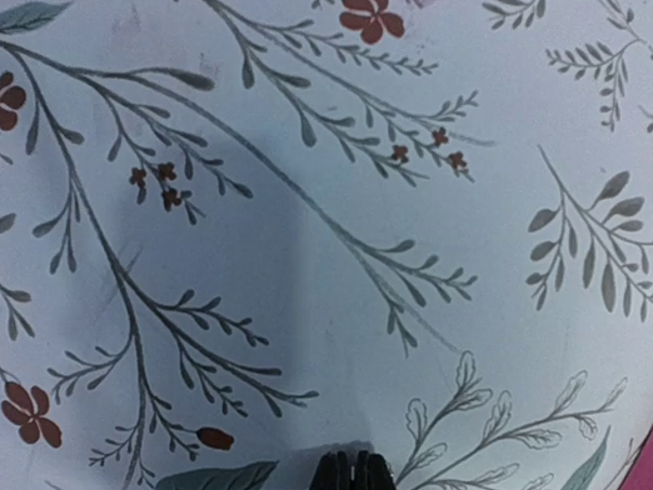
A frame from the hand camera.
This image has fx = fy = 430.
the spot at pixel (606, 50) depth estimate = 9.4cm.
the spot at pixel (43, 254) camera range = 8.2cm.
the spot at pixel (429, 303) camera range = 9.3cm.
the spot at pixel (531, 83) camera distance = 9.2cm.
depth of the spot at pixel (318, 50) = 8.6cm.
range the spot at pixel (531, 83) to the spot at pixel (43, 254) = 12.2cm.
